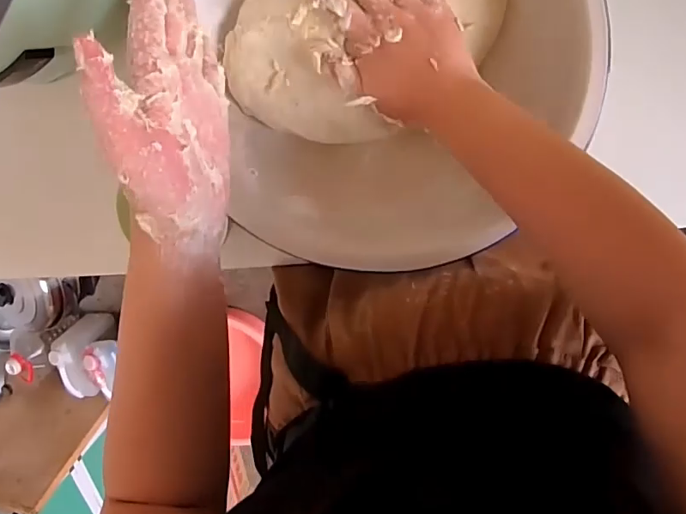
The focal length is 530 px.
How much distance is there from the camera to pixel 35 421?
119.1 centimetres

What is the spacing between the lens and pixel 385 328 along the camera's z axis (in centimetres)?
37.7

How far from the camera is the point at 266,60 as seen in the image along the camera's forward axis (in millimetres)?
407

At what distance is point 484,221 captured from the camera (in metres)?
0.406

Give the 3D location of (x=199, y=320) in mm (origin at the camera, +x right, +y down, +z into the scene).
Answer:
(-81, 37, 295)

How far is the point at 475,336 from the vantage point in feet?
1.136

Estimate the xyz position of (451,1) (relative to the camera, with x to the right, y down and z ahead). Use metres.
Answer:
(0.088, -0.194, 0.368)

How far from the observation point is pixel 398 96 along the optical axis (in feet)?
1.199

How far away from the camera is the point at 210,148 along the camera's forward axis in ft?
0.927

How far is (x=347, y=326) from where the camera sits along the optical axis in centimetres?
39.5

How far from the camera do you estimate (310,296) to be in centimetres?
45.9

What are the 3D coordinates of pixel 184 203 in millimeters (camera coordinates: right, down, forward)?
(-77, -25, 247)
